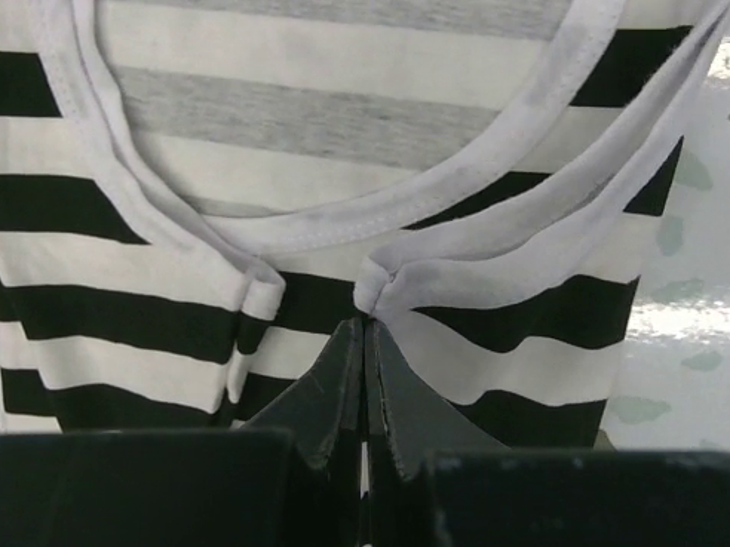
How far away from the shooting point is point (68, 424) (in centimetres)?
21.7

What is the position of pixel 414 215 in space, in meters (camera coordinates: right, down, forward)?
(0.015, -0.017, 0.175)

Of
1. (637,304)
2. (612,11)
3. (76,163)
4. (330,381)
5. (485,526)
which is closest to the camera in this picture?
(485,526)

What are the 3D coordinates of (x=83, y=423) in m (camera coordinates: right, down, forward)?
(-0.105, 0.056, 0.217)

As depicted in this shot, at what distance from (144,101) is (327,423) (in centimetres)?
14.5

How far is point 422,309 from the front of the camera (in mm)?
178

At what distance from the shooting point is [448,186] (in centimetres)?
17.0

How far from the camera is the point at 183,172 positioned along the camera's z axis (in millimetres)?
191

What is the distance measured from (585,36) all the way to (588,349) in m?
0.088

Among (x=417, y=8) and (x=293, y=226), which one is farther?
(x=293, y=226)

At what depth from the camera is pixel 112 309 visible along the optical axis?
0.205 m

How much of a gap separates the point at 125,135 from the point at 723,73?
176 millimetres

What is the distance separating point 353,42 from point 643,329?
119 mm

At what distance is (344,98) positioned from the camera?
0.172 m

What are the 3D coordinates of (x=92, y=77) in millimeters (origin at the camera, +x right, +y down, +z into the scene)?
(-89, -64, 188)

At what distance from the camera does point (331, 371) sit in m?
0.105

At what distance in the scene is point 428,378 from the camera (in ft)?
0.609

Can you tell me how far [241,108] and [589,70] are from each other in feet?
0.334

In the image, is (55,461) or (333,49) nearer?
(55,461)

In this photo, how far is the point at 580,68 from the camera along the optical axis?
15.5cm

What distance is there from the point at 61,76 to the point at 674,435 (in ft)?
0.741

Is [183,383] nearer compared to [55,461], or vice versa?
[55,461]

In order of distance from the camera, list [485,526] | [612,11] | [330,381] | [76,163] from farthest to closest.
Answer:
[76,163]
[612,11]
[330,381]
[485,526]
